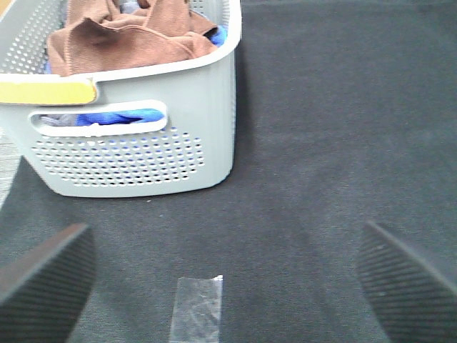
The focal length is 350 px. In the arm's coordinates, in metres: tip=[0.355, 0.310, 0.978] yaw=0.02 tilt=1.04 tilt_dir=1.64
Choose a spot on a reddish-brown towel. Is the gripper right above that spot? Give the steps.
Reddish-brown towel: pixel (129, 36)
Spot straight below the gripper: below the image
Error right in the image ≈ -0.133 m
Error up in the image ≈ 0.354 m
Image right, in the arm's axes = (cos(yaw), sin(yaw)) = (cos(0.02), sin(0.02)) = (1.000, 0.020)
Image up, in the arm's axes = (-sin(yaw), cos(yaw)) = (-0.020, 1.000)
Move = error right × image right + error up × image up = -0.133 × (1.000, 0.020) + 0.354 × (-0.020, 1.000) = (-0.140, 0.351) m
Target = tip + move = (0.355, 0.310) + (-0.140, 0.351) = (0.215, 0.661) m
Distance to move = √((-0.140)² + 0.351²) = 0.378 m
Lined up (within 0.02 m)? 0.378 ≥ 0.02, so no
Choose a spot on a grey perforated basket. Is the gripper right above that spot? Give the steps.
Grey perforated basket: pixel (143, 79)
Spot straight below the gripper: below the image
Error right in the image ≈ -0.070 m
Error up in the image ≈ 0.174 m
Image right, in the arm's axes = (cos(yaw), sin(yaw)) = (cos(0.02), sin(0.02)) = (1.000, 0.020)
Image up, in the arm's axes = (-sin(yaw), cos(yaw)) = (-0.020, 1.000)
Move = error right × image right + error up × image up = -0.070 × (1.000, 0.020) + 0.174 × (-0.020, 1.000) = (-0.073, 0.173) m
Target = tip + move = (0.355, 0.310) + (-0.073, 0.173) = (0.282, 0.483) m
Distance to move = √((-0.073)² + 0.173²) = 0.188 m
Lined up (within 0.02 m)? 0.188 ≥ 0.02, so no
